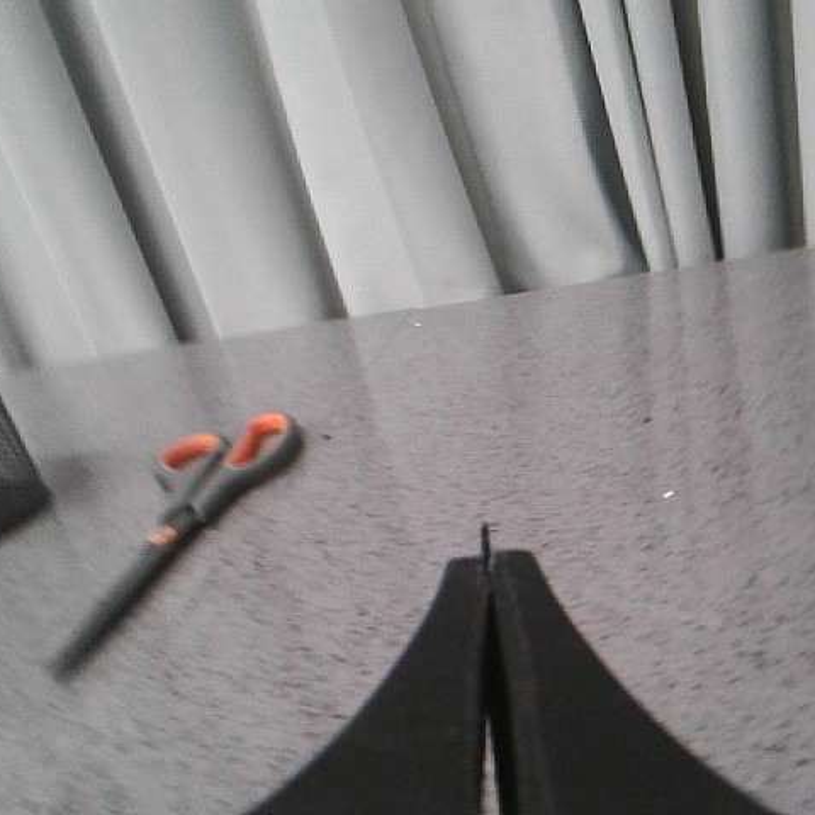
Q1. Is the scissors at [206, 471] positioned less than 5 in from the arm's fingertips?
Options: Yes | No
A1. No

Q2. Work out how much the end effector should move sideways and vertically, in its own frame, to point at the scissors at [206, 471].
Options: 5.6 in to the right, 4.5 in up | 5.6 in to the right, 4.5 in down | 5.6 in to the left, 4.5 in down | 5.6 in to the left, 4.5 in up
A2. 5.6 in to the left, 4.5 in down

